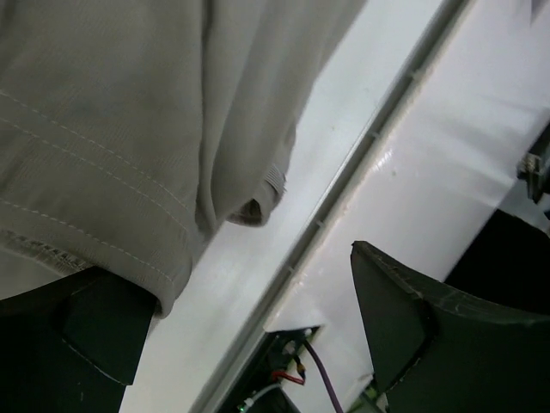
Figure out whether the point at [430, 98] or the point at [176, 256] is nearer the camera. Tell me briefly.

The point at [176, 256] is nearer the lens.

Judge whether the point at [516, 119] lies more than 0.9 m away from the camera. Write 1 for yes and 0 for no.

0

Give me the direct distance from the point at [152, 366] to the point at [430, 98]. Report lengths in m. Tell me briefly.

I get 0.322 m.

Give me the direct distance from the point at [516, 119] to the point at [377, 122]. Report lengths in m. Tell me briefly.

I get 0.363 m.

Order the point at [152, 366] and the point at [42, 44] by distance to the camera: which is closest? Tell me briefly.

It looks like the point at [42, 44] is nearer.

i need the depth for the point at [501, 324]
Report lengths in m. Tell me briefly.

Depth: 0.053 m.

